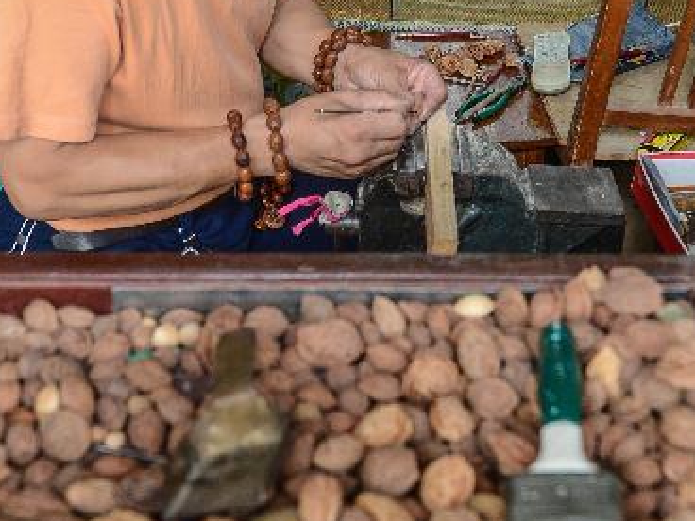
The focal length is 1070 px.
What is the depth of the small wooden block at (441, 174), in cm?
127.8
